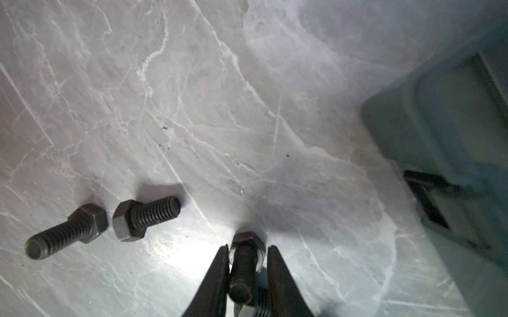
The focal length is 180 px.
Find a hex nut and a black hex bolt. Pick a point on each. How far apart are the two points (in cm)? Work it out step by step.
Hex nut: pixel (89, 210), depth ≈ 12.0 cm
Black hex bolt: pixel (135, 216), depth ≈ 10.7 cm
Gap in the image plane ≈ 4.0 cm
Depth gap = 12.0 - 10.7 = 1.3 cm
Distance = √(gap in the image plane² + depth gap²) = √(4.0² + 1.3²) = 4.2 cm
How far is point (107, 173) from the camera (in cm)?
12.5
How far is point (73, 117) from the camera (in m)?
0.124
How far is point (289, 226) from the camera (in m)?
0.113
